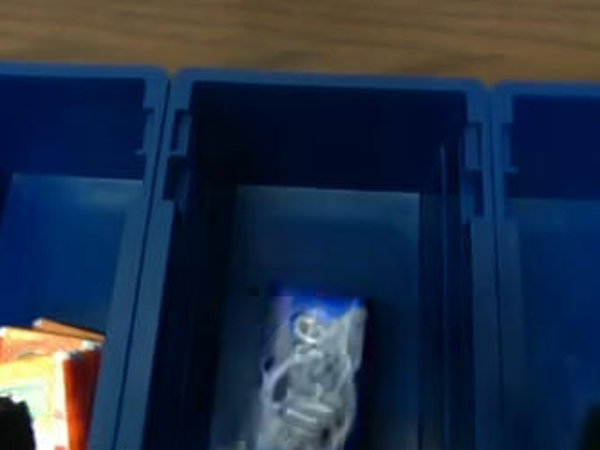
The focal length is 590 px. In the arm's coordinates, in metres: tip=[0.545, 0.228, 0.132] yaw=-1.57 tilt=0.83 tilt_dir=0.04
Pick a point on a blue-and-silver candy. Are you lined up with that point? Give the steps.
Blue-and-silver candy: pixel (313, 365)
Going straight down, the gripper lands at: (327, 415)
Gap right in the image ≈ -0.005 m
Gap up in the image ≈ 0.016 m
Image right, in the arm's axes = (cos(yaw), sin(yaw)) = (cos(-1.57), sin(-1.57)) = (0.001, -1.000)
Image up, in the arm's axes = (-sin(yaw), cos(yaw)) = (1.000, 0.001)
Move = gap right * image right + gap up * image up = -0.005 * (0.001, -1.000) + 0.016 * (1.000, 0.001) = (0.016, 0.005) m
Goal = tip + move = (0.545, 0.228) + (0.016, 0.005) = (0.561, 0.233) m
Length of the move = sqrt(0.016^2 + 0.005^2) = 0.017 m
Lined up (within 0.02 m)? 0.017 < 0.02, so yes
